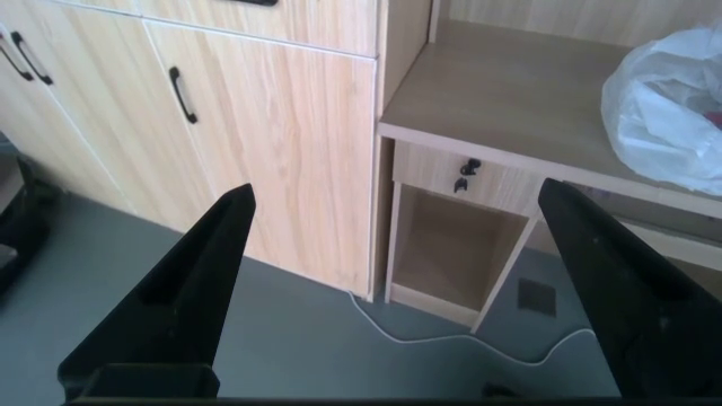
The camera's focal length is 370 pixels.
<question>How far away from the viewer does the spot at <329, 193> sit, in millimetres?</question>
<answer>Around 756 millimetres</answer>
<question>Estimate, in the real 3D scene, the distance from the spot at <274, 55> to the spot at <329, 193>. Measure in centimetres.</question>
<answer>Around 28.4 centimetres</answer>
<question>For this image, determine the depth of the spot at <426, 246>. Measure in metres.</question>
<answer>Around 1.061 metres</answer>
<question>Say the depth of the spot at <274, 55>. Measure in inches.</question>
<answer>Around 22.7 inches</answer>
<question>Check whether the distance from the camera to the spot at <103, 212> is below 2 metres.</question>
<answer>Yes</answer>
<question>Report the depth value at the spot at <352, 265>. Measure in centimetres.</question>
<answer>Around 91.8 centimetres</answer>
